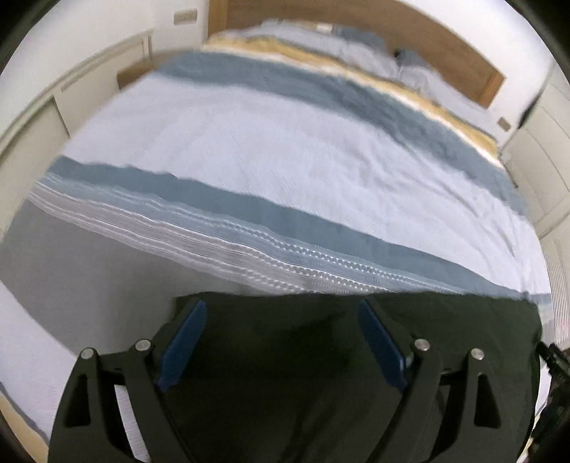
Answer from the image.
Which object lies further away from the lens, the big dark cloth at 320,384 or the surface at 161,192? the surface at 161,192
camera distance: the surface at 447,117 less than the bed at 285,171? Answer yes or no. no
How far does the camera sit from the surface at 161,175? 10.2 in
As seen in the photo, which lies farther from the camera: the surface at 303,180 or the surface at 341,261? the surface at 303,180
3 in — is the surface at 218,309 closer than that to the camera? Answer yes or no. no
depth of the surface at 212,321 7.2 in
